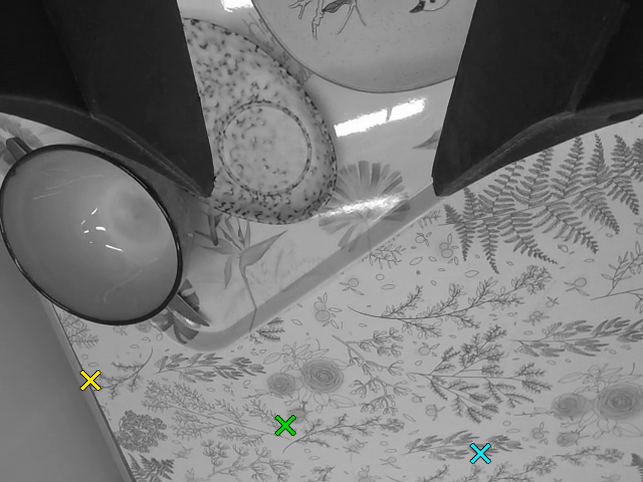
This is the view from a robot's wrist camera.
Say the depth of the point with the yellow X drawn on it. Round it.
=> Approximately 16 inches.
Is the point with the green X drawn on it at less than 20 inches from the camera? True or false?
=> True.
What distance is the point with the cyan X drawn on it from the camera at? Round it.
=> Approximately 15 inches.
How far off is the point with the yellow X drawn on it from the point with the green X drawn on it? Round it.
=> Approximately 8 inches.
